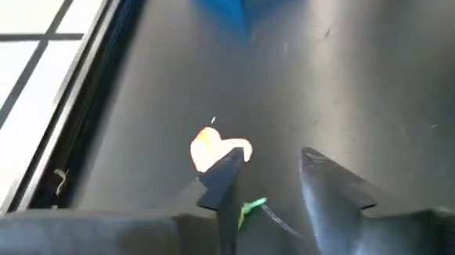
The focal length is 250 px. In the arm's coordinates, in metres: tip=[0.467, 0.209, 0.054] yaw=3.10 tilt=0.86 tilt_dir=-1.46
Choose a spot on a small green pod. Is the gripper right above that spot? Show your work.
Small green pod: pixel (250, 206)
Where the gripper would land: (283, 189)
Error right in the image ≈ -0.021 m
Error up in the image ≈ -0.010 m
Image right, in the arm's axes = (cos(yaw), sin(yaw)) = (cos(3.10), sin(3.10)) = (-0.999, 0.042)
Image up, in the arm's axes = (-sin(yaw), cos(yaw)) = (-0.042, -0.999)
Move = error right × image right + error up × image up = -0.021 × (-0.999, 0.042) + (-0.010) × (-0.042, -0.999) = (0.021, 0.009) m
Goal = tip + move = (0.467, 0.209) + (0.021, 0.009) = (0.488, 0.218) m
Length of the move = √(0.021² + 0.009²) = 0.023 m
Lined up (within 0.02 m)? 0.023 ≥ 0.02, so no
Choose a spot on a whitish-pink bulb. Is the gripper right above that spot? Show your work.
Whitish-pink bulb: pixel (218, 147)
Where the gripper would land: (283, 189)
Error right in the image ≈ -0.042 m
Error up in the image ≈ 0.027 m
Image right, in the arm's axes = (cos(yaw), sin(yaw)) = (cos(3.10), sin(3.10)) = (-0.999, 0.042)
Image up, in the arm's axes = (-sin(yaw), cos(yaw)) = (-0.042, -0.999)
Move = error right × image right + error up × image up = -0.042 × (-0.999, 0.042) + 0.027 × (-0.042, -0.999) = (0.041, -0.029) m
Goal = tip + move = (0.467, 0.209) + (0.041, -0.029) = (0.508, 0.180) m
Length of the move = √(0.041² + (-0.029)²) = 0.050 m
Lined up (within 0.02 m)? 0.050 ≥ 0.02, so no
